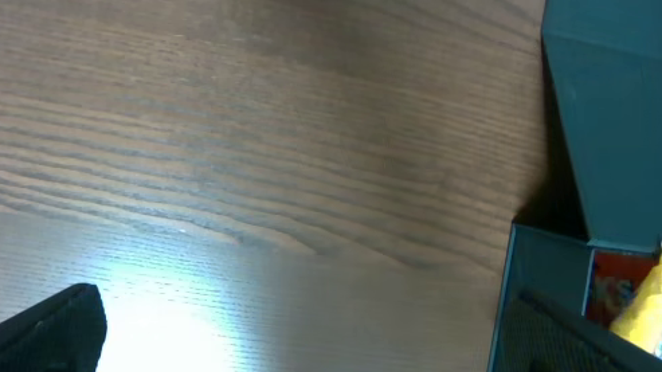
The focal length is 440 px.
Query: Suppose you drive the end effector forward by 50 cm. Would you still come up short of the container at pixel 638,113?
Result: no
Query: Work out how far left or right the container at pixel 638,113 is from the claw. A rough figure will do.
Result: 28 cm to the right
